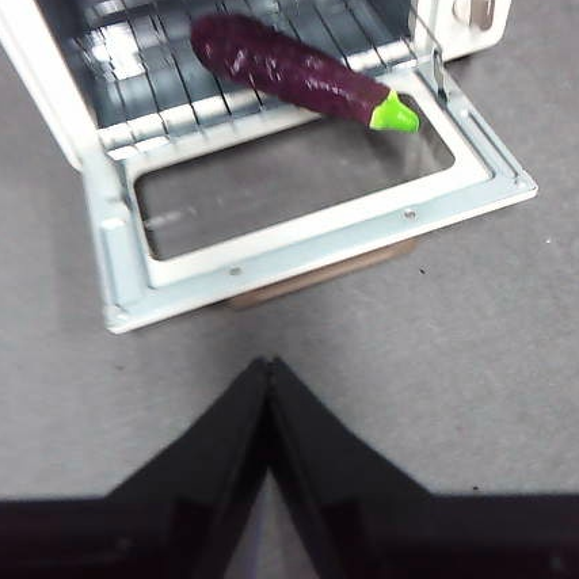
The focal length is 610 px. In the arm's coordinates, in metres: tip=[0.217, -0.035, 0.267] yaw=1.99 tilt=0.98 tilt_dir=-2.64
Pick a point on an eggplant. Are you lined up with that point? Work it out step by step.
Eggplant: at (236, 46)
Where the gripper would land if lowered vertically: below the image
Gap right in the image ≈ -0.038 m
Gap up in the image ≈ 0.312 m
Image right, in the arm's axes = (cos(yaw), sin(yaw)) = (cos(1.99), sin(1.99)) = (-0.407, 0.913)
Image up, in the arm's axes = (-sin(yaw), cos(yaw)) = (-0.913, -0.407)
Move = gap right * image right + gap up * image up = -0.038 * (-0.407, 0.913) + 0.312 * (-0.913, -0.407) = (-0.269, -0.162) m
Goal = tip + move = (0.217, -0.035) + (-0.269, -0.162) = (-0.052, -0.197) m
Distance to move = sqrt((-0.269)^2 + (-0.162)^2) = 0.314 m
Lined up (within 0.02 m)? 0.314 >= 0.02, so no
